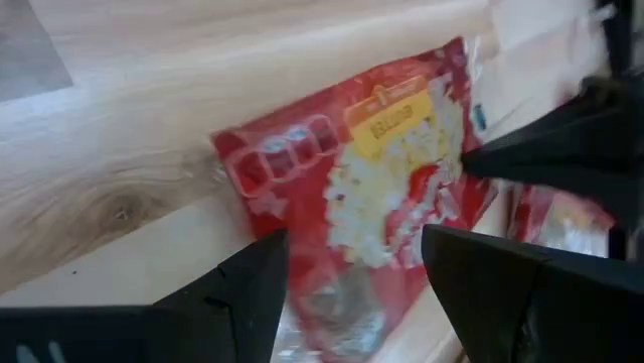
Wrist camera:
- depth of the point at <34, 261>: 8.4 cm
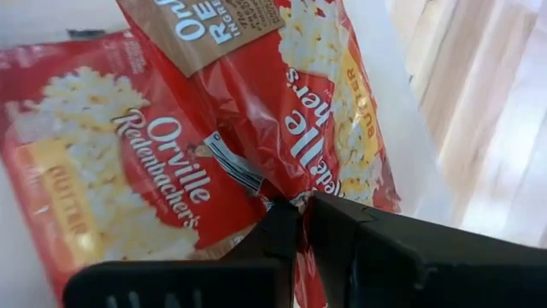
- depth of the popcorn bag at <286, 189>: 9.2 cm
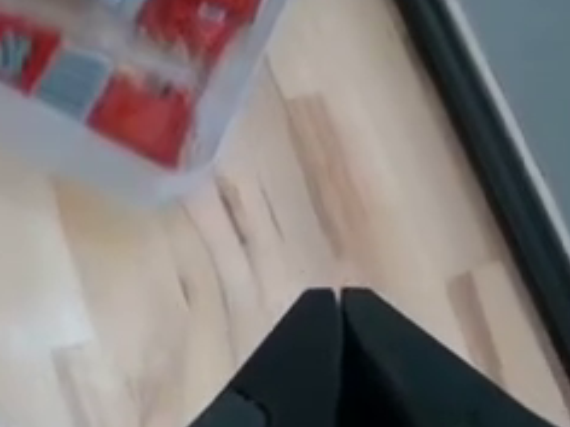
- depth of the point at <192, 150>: 37.5 cm
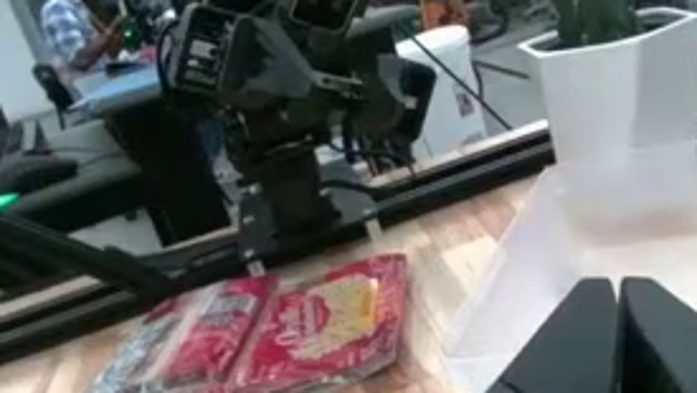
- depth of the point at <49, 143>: 129.3 cm
